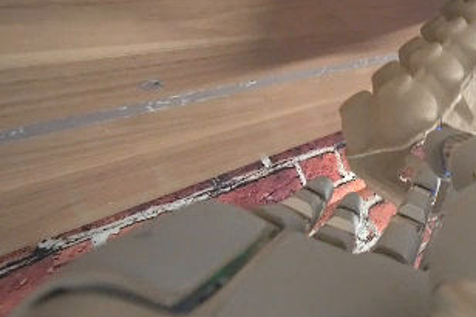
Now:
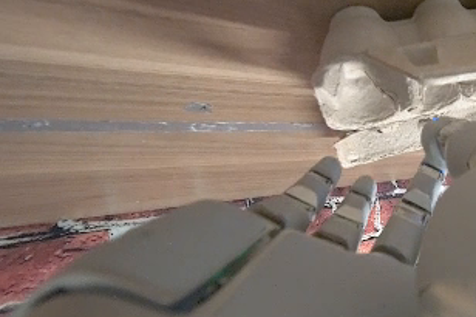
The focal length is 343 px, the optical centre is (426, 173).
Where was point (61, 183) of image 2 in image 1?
[37, 195]
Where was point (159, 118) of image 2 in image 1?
[119, 103]
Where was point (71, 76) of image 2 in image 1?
[38, 76]
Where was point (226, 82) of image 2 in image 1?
[172, 54]
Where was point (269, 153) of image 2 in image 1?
[224, 121]
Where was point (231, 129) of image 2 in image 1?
[184, 102]
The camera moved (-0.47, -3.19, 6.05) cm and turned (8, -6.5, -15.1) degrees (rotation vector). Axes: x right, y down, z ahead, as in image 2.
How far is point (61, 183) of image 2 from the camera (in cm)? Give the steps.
Match in image 1: (37, 195)
Lens distortion: small
Corrected for the turn = (37, 195) rotated by (-8, 6.5, 15.1) degrees = (117, 151)
Parallax in x = 117 - 61 = 56 px
Pixels from centre = 117 - 426 = -309 px
Depth = (focal length * move right - pixels from centre * move ahead) / parallax = (343 * (-0.47) - (-309) * 6.05) / 56 = (-161.21 - (-1869.45)) / 56 = 1708.24 / 56 = 30.5 cm
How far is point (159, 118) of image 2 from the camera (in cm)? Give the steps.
Match in image 1: (119, 103)
Lens distortion: small, but non-square pixels can throw off triangulation
Depth ~ 24.0 cm
